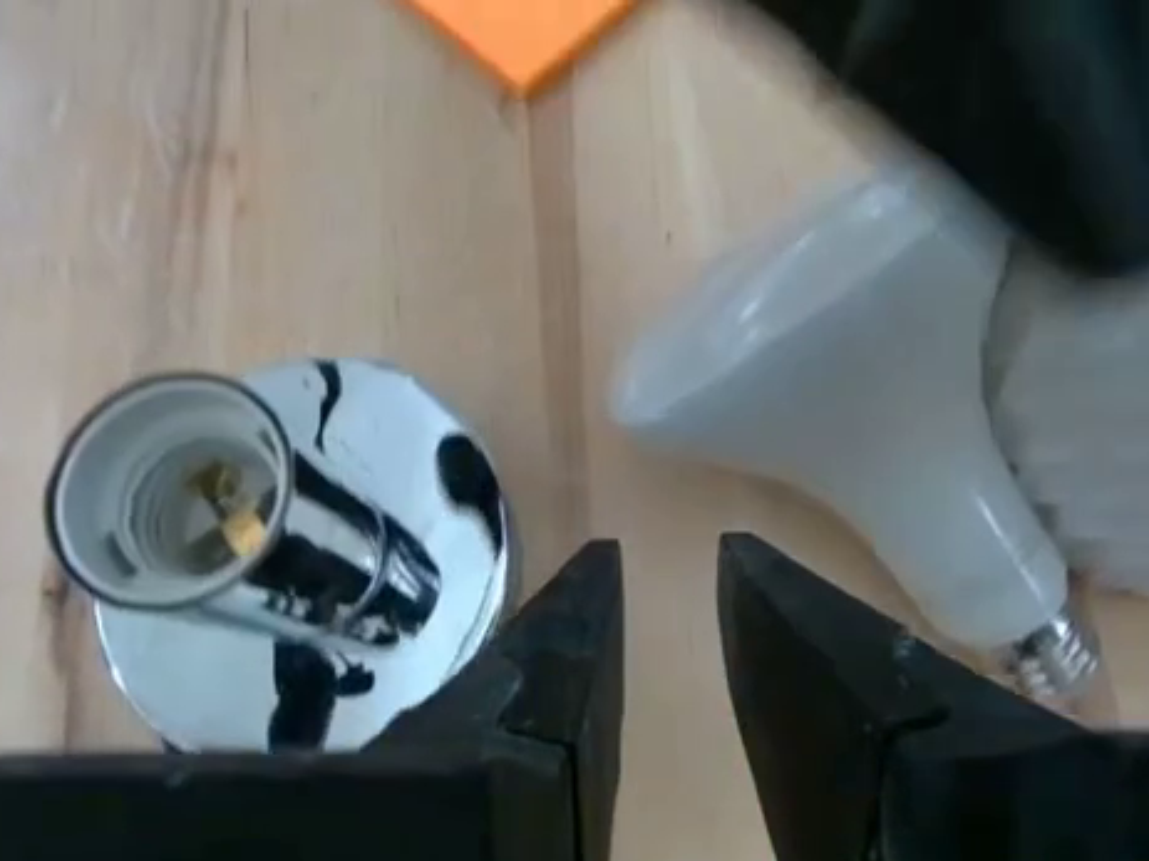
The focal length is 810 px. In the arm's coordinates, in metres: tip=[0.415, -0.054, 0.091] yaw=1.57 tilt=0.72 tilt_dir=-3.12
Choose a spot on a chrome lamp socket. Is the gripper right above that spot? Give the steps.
Chrome lamp socket: at (202, 507)
Spot straight below the gripper: (650, 655)
Offset right in the image ≈ -0.084 m
Offset up in the image ≈ 0.020 m
Image right, in the arm's axes = (cos(yaw), sin(yaw)) = (cos(1.57), sin(1.57)) = (0.001, 1.000)
Image up, in the arm's axes = (-sin(yaw), cos(yaw)) = (-1.000, 0.001)
Move = offset right × image right + offset up × image up = -0.084 × (0.001, 1.000) + 0.020 × (-1.000, 0.001) = (-0.020, -0.084) m
Goal = tip + move = (0.415, -0.054) + (-0.020, -0.084) = (0.395, -0.138) m
Distance to move = √((-0.020)² + (-0.084)²) = 0.086 m
Lined up (within 0.02 m)? 0.086 ≥ 0.02, so no
